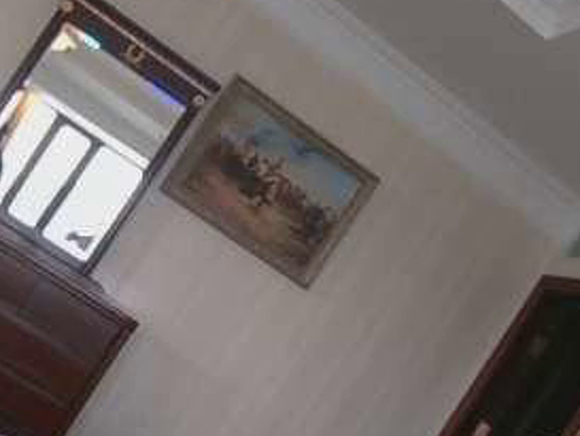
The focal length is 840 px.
How far from the camera would you say the spot at (532, 120) is?
A. 2.2 m
B. 3.6 m
B.
How far from the camera would you say the spot at (151, 139) is?
A. 6.4 m
B. 3.5 m
B.
How far from the camera would you say the spot at (224, 43) is?
A. 3.6 m
B. 1.7 m
A.
How far from the camera would you say the spot at (79, 20) is?
A. 7.6 m
B. 3.4 m
C. 5.1 m
D. 11.4 m
B.
How far from the camera would you say the spot at (326, 283) is?
A. 3.8 m
B. 2.0 m
C. 1.1 m
A.
How far from the camera would you say the spot at (423, 28) is?
A. 3.5 m
B. 2.0 m
C. 1.2 m
D. 5.8 m
A.
Depth to the spot at (236, 422), please.
A. 6.8 m
B. 3.7 m
B.
